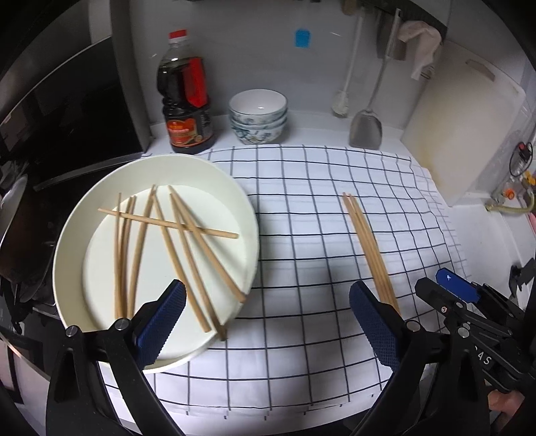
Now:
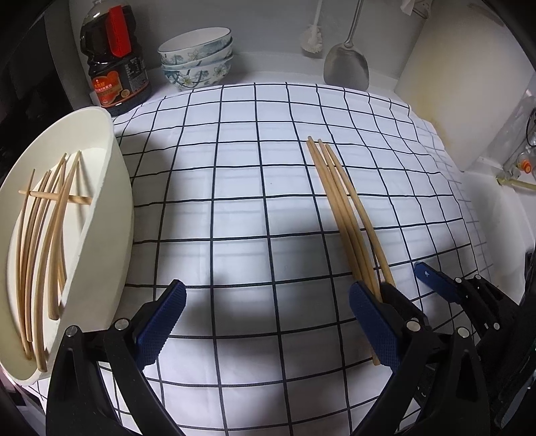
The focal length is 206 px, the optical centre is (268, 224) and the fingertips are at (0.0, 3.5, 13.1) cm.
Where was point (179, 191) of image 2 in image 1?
[267, 228]
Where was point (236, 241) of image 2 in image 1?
[308, 260]
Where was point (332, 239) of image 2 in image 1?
[360, 259]
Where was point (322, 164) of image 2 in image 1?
[353, 212]
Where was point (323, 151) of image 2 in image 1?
[353, 202]
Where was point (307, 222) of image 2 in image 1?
[346, 249]
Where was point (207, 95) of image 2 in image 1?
[270, 153]
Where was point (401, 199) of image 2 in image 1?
[401, 233]
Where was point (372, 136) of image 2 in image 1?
[383, 188]
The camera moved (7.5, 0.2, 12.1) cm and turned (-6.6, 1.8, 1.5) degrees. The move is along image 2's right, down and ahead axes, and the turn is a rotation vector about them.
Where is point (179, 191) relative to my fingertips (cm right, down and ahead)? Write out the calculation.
In image 1: (267, 228)
Lens distortion: too large to triangulate
Depth: about 18.1 cm
Right of the camera: about -8.5 cm
Down from the camera: about -3.1 cm
Offset = (right, down, depth) - fingertips = (-8.5, -3.1, 18.1) - (0.0, 3.5, 13.1) = (-8.5, -6.6, 5.0) cm
If I closed now, would that point be between the fingertips? no
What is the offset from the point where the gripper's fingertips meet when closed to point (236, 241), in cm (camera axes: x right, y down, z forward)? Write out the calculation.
In image 1: (308, 260)
Lens distortion: small
Without the rotation = (308, 260) rotated by (6.6, -1.8, -1.5) degrees = (301, 235)
Disparity in x = 301 - 236 = 65 px
Pixels from centre = 301 - 268 = 33 px
Depth = (focal length * move right - pixels from centre * move ahead) / disparity = (206 * 7.5 - 33 * 12.1) / 65 = (1545 - 399.3) / 65 = 1145.7 / 65 = 17.6 cm
Right of the camera = (x - centre x) * depth / focal length = (236 - 268) * 17.6 / 206 = -2.7 cm
Down from the camera = (y - centre y) * depth / focal length = (241 - 224) * 17.6 / 206 = 1.5 cm
Offset = (right, down, depth) - fingertips = (-2.7, 1.5, 17.6) - (0.0, 3.5, 13.1) = (-2.7, -2.0, 4.5) cm
If I closed now, would that point be between the fingertips? no
